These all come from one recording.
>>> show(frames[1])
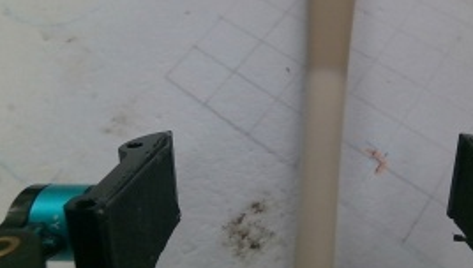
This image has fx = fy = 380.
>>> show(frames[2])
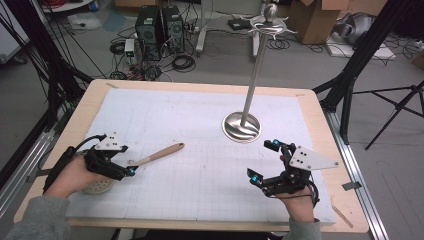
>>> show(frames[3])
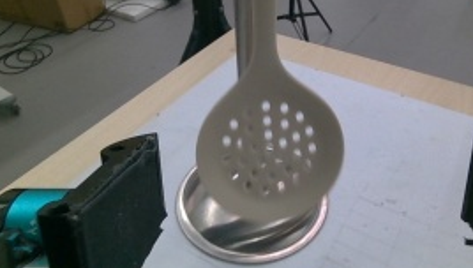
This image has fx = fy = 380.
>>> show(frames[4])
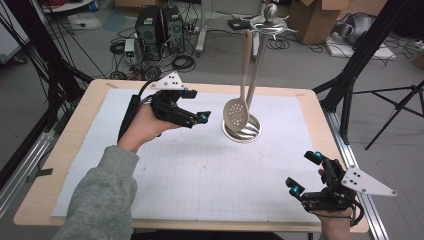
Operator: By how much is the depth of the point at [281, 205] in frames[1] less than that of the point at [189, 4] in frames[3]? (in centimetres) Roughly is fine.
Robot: 212 cm
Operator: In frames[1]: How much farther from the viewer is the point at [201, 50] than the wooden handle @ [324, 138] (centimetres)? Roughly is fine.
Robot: 3 cm
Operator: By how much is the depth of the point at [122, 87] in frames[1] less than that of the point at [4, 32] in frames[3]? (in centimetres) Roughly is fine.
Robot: 192 cm
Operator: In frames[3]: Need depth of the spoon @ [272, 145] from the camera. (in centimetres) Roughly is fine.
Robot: 27 cm
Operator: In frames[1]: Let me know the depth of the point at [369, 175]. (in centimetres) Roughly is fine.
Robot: 14 cm
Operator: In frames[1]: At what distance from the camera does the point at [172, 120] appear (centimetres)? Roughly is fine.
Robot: 17 cm
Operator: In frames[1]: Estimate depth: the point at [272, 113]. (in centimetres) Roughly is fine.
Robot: 16 cm
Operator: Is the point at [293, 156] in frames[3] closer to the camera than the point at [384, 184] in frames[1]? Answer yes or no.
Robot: no
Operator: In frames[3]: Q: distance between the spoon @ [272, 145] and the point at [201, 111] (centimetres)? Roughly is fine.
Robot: 23 cm
